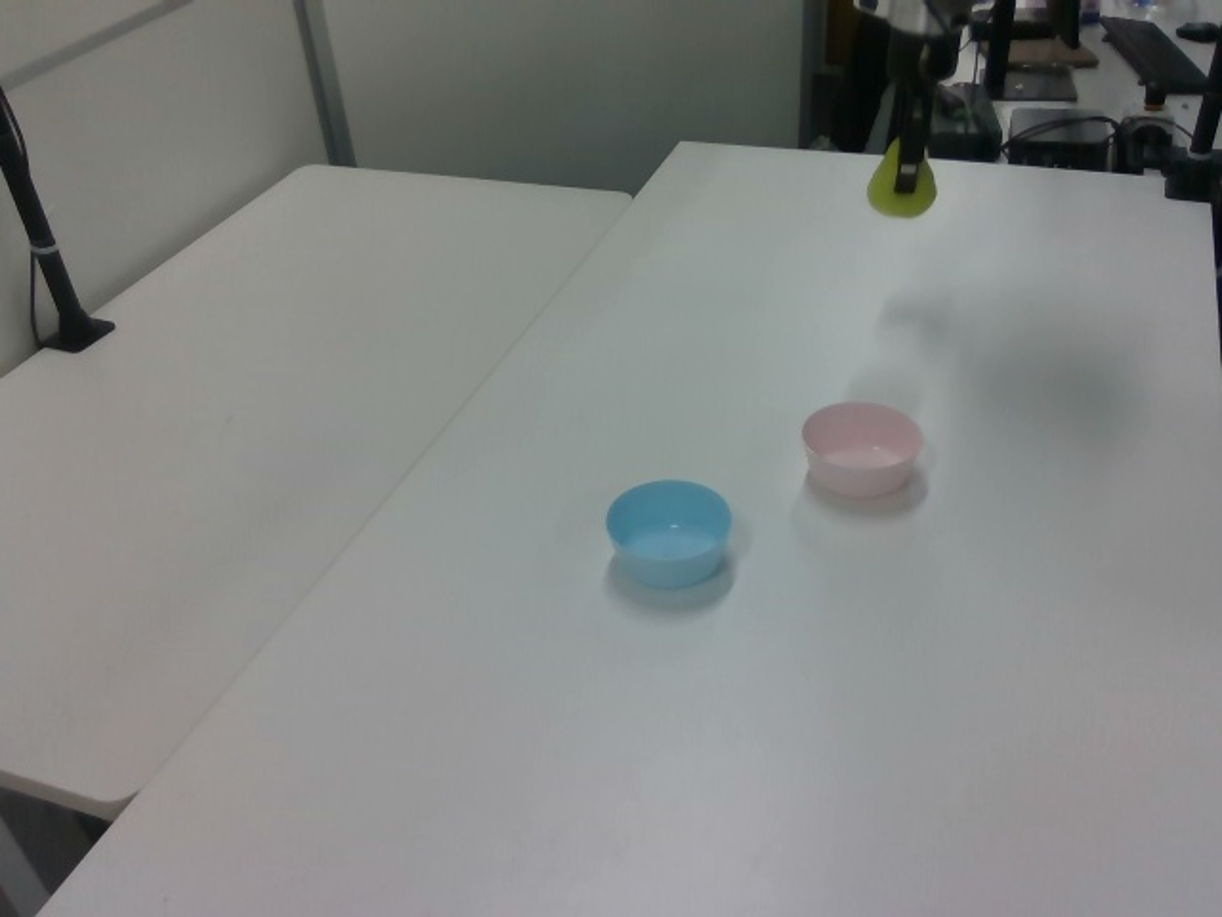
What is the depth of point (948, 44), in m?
1.233
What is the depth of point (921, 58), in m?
1.238
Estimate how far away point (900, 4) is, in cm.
121.5
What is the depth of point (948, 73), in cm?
125.5
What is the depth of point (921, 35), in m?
1.230
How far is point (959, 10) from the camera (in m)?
1.092
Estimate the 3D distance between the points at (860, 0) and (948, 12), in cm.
19.6
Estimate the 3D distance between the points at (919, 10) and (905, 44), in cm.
4.1
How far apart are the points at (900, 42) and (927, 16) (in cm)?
4.4
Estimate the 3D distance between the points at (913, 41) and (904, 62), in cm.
2.7
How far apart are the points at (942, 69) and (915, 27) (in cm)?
5.9
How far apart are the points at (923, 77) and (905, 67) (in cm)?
2.1
